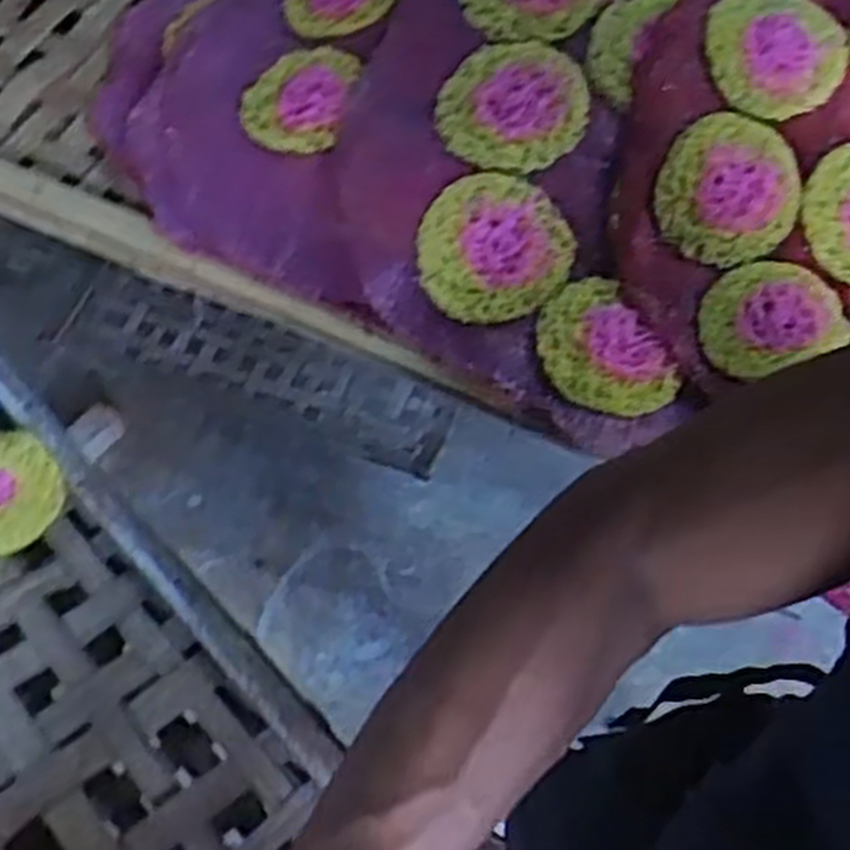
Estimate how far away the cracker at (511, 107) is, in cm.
60.4
